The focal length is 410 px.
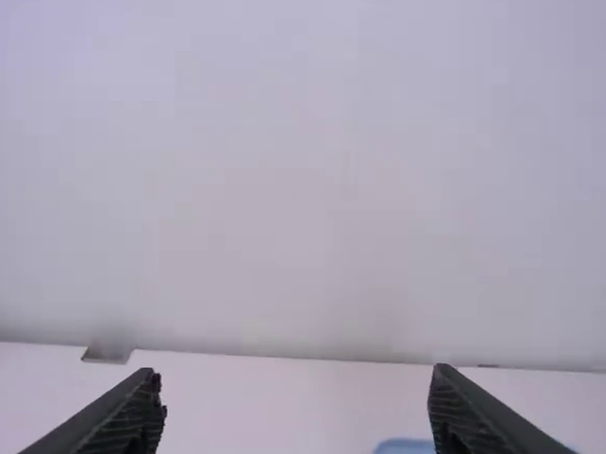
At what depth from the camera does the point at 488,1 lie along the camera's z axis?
0.429m

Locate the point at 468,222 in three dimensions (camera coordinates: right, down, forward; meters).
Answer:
(0.214, -0.006, 0.535)

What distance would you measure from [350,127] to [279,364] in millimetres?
344

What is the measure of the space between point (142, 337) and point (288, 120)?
39.1 cm

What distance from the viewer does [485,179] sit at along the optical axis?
511 millimetres

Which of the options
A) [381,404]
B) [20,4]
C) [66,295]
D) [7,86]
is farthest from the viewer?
[66,295]

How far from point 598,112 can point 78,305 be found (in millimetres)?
720

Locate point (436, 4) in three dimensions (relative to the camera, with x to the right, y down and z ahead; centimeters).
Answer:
(13.8, -22.9, 42.9)

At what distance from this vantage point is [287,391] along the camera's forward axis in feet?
1.775

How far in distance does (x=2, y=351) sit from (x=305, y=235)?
461mm

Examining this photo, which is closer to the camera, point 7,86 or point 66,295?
point 7,86

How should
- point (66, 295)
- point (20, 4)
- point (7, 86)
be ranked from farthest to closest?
point (66, 295), point (7, 86), point (20, 4)

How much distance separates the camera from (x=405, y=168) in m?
0.503

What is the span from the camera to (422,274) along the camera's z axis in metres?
0.566

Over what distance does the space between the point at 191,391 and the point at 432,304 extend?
0.355 metres

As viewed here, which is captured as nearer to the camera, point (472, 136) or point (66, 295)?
point (472, 136)

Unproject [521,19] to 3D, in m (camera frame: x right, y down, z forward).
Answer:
(0.229, -0.218, 0.438)

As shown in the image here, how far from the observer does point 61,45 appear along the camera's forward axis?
435mm

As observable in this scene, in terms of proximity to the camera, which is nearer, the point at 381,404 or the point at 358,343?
the point at 381,404

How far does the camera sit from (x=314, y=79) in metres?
0.457

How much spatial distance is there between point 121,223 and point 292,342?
29.6cm

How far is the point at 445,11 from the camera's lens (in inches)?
17.00

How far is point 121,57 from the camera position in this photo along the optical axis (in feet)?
1.453
